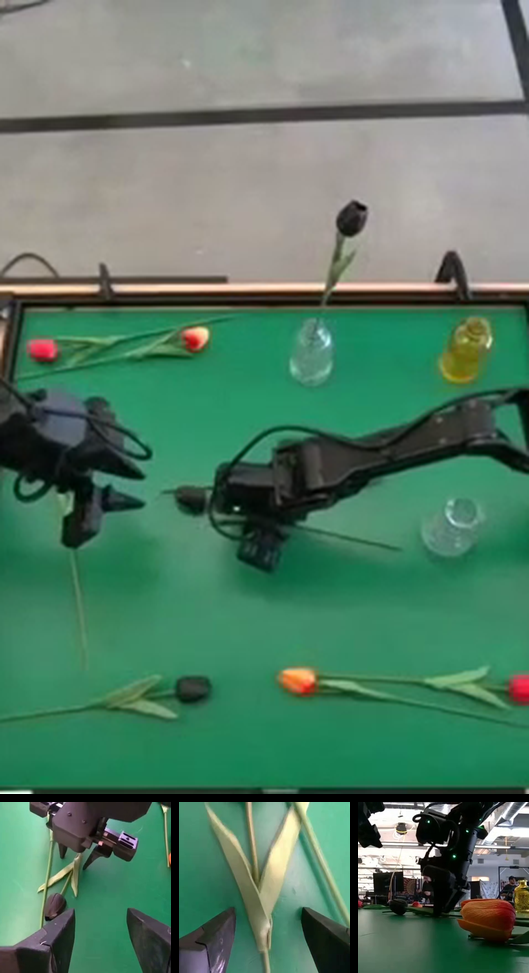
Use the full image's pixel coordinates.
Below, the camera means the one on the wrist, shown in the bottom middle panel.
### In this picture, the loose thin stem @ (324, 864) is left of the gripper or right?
The loose thin stem @ (324, 864)? right.

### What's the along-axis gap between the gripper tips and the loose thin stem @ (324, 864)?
That'd be 1.3 cm.

